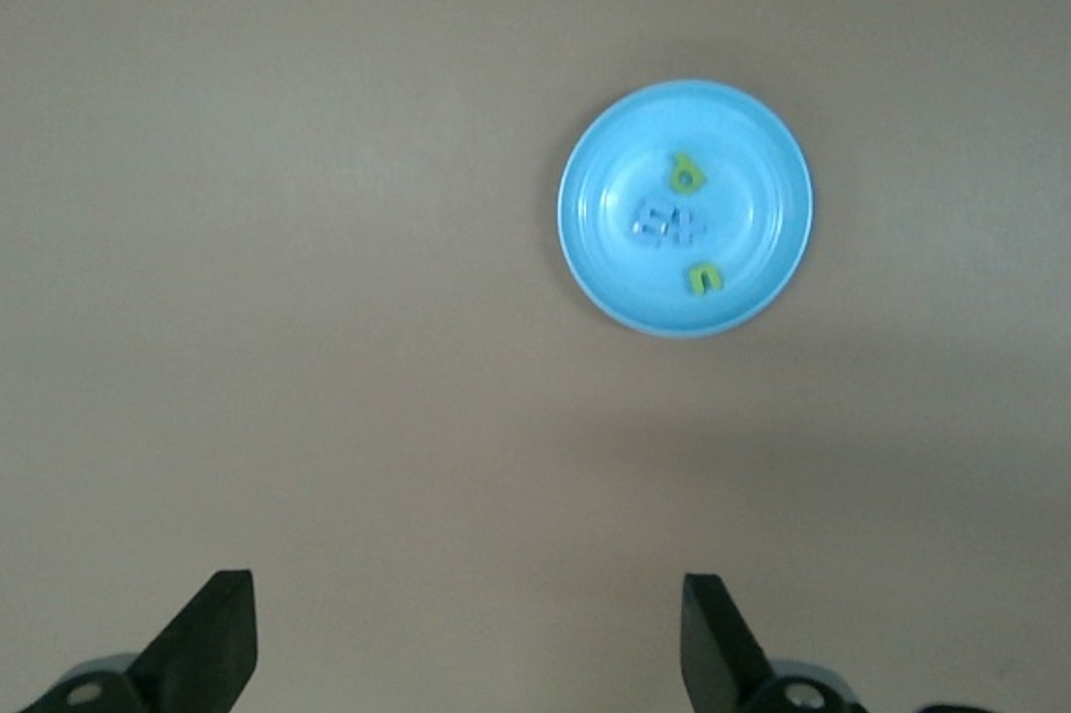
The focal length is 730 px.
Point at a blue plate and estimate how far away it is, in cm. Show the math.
Location: (684, 201)
Endpoints: (685, 81), (685, 335)
Apparent size = 335 − 81 = 254 px
Real size ≈ 20.1 cm
Distance from the camera = focal length × real size ÷ apparent size = 730 × 20.1 ÷ 254 = 57.8 cm
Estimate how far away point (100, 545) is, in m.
0.69
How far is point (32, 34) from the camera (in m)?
0.62
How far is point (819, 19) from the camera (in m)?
0.57
